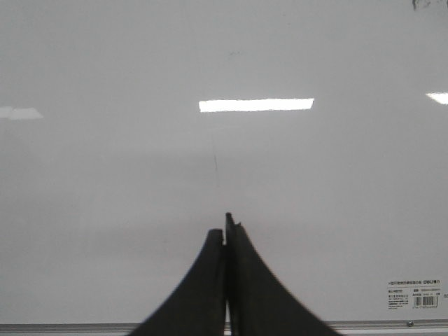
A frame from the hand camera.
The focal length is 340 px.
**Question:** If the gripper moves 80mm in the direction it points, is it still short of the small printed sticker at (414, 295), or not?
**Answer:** yes

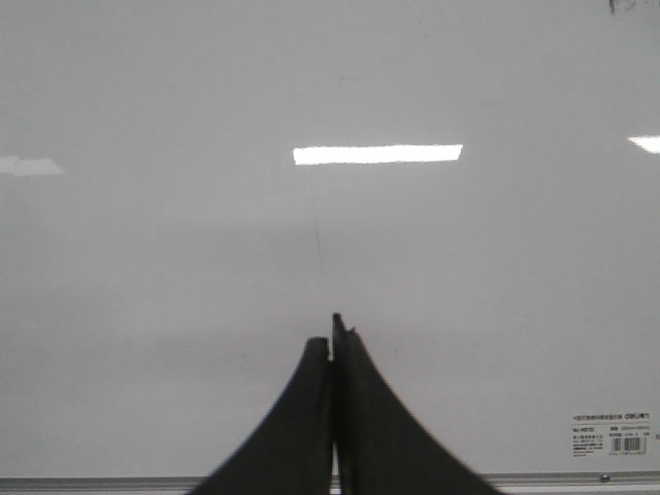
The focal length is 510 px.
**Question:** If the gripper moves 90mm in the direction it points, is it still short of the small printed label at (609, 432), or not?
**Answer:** yes

